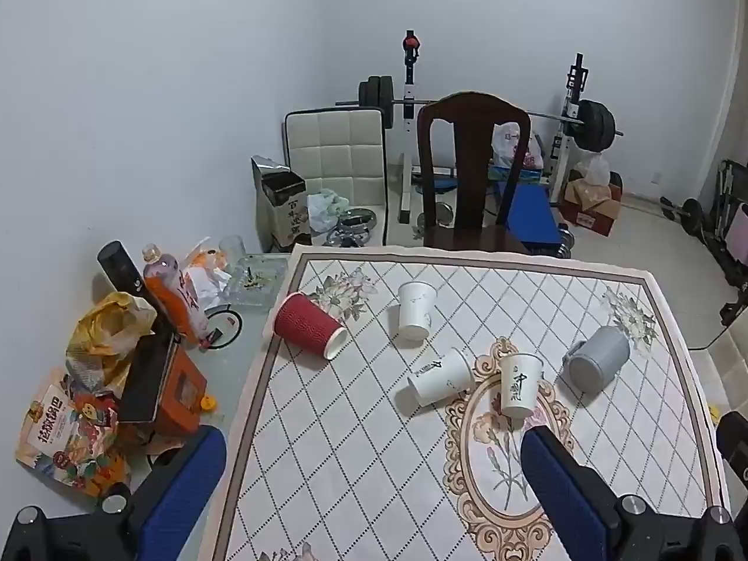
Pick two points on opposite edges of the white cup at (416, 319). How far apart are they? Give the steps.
Actual size ≈ 11.5 cm
Opposite edges: (416, 346), (417, 281)
Apparent size = √((417 - 416)² + (346 - 281)²) = 65 px
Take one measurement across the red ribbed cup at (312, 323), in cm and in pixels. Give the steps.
Actual size ≈ 7.8 cm
Opposite edges: (296, 347), (322, 309)
Apparent size = √((322 - 296)² + (347 - 309)²) = 46 px
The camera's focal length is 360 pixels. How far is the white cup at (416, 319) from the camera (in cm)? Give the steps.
Distance = focal length · actual size / apparent size = 360 · 11.5 / 65 = 63.7 cm
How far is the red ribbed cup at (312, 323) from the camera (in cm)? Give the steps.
Distance = focal length · actual size / apparent size = 360 · 7.8 / 46 = 61.0 cm
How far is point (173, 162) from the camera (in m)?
0.676
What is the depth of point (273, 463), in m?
0.506
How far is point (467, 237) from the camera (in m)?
1.346
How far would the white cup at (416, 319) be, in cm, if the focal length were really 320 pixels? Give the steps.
Distance = focal length · actual size / apparent size = 320 · 11.5 / 65 = 56.6 cm
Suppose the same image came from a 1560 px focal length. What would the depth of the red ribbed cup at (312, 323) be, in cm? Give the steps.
Distance = focal length · actual size / apparent size = 1560 · 7.8 / 46 = 264.5 cm
